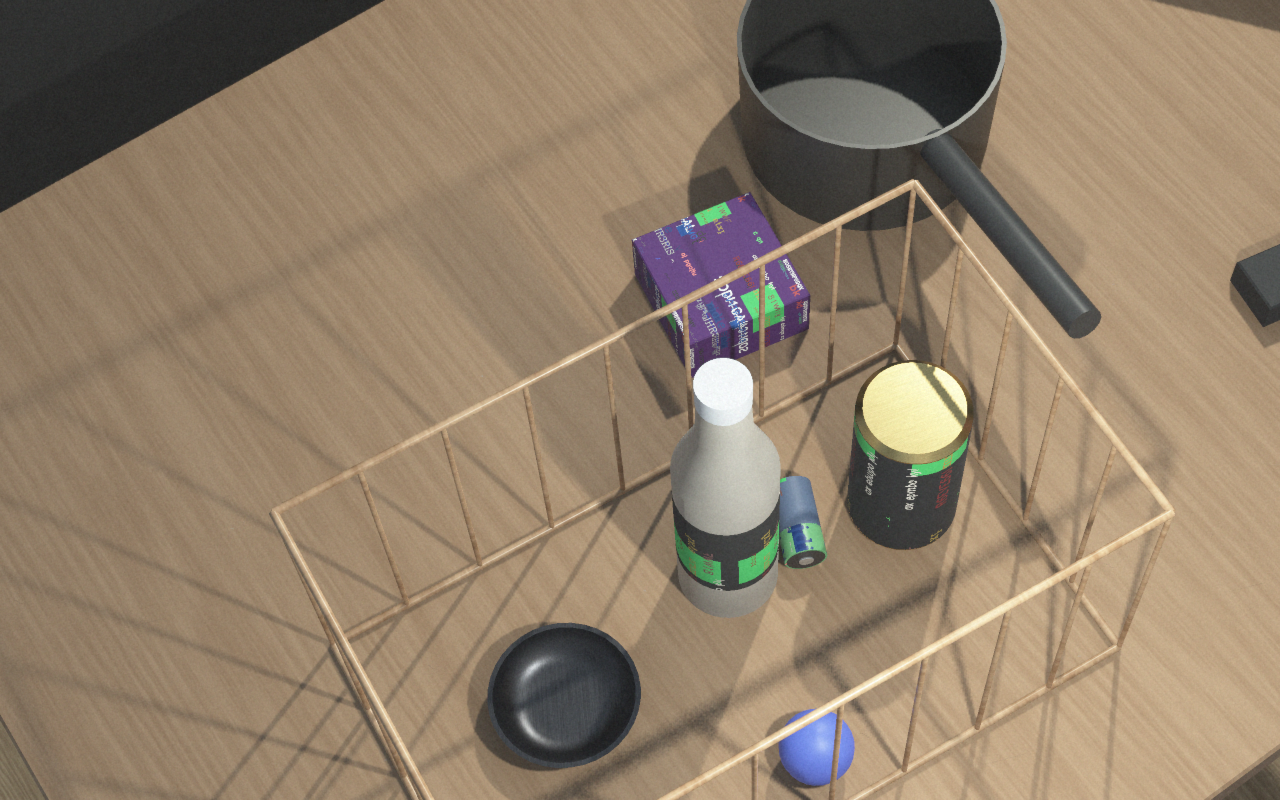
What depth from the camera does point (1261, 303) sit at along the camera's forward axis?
132.3 centimetres

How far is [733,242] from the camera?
4.375 feet

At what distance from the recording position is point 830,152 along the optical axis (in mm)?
1312

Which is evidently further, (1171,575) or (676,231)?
(676,231)

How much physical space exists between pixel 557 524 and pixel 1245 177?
510 millimetres

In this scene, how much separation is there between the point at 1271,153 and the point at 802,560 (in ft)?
1.427

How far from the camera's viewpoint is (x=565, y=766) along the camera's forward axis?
1.197 m

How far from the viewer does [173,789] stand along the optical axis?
1222 mm

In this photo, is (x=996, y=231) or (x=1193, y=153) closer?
(x=996, y=231)

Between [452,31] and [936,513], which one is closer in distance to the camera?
[936,513]

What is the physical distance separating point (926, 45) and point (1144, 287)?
233mm

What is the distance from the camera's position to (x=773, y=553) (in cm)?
121.4

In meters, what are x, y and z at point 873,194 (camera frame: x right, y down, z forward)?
(0.148, -0.130, 1.345)

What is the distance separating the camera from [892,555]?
1272 millimetres

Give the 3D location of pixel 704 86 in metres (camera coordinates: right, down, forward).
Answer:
(0.044, -0.214, 1.446)

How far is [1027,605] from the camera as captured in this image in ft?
4.108

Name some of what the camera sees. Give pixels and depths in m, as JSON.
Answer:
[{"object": "box", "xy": [709, 257], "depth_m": 1.329}, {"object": "bowl", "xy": [564, 695], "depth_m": 1.234}]

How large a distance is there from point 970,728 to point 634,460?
26.3cm
